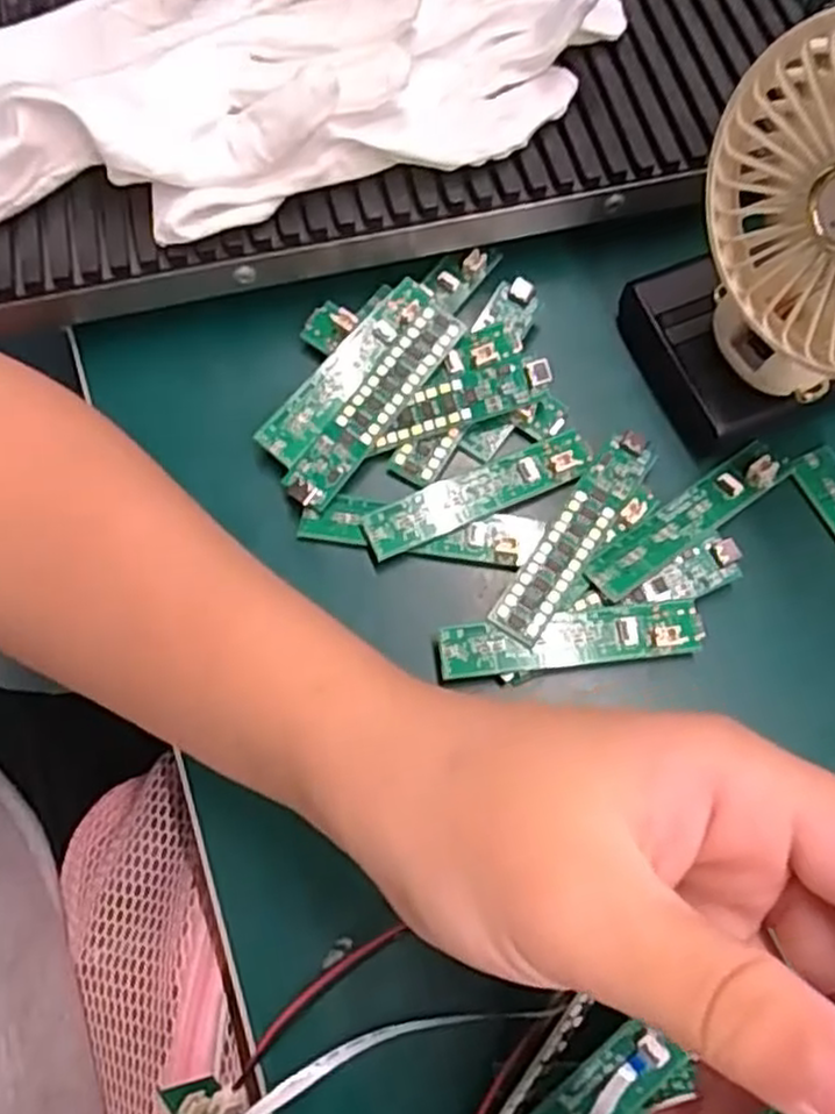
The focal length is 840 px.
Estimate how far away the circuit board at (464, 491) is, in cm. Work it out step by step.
Opposite edges: (368, 541), (587, 446)
Physical span ≈ 8.2 cm
Span in the image = √((587 − 368)² + (541 − 446)²) = 239 px
Depth = focal length × physical span / span in the image = 840 × 8.2 / 239 = 28.8 cm
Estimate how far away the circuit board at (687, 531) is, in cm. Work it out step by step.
Opposite edges: (595, 588), (773, 456)
Physical span ≈ 7.4 cm
Span in the image = √((773 − 595)² + (588 − 456)²) = 222 px
Depth = focal length × physical span / span in the image = 840 × 7.4 / 222 = 28.0 cm
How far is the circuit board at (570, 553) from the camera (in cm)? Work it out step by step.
Opposite edges: (641, 436), (508, 635)
Physical span ≈ 7.9 cm
Span in the image = √((641 − 508)² + (635 − 436)²) = 239 px
Depth = focal length × physical span / span in the image = 840 × 7.9 / 239 = 27.8 cm
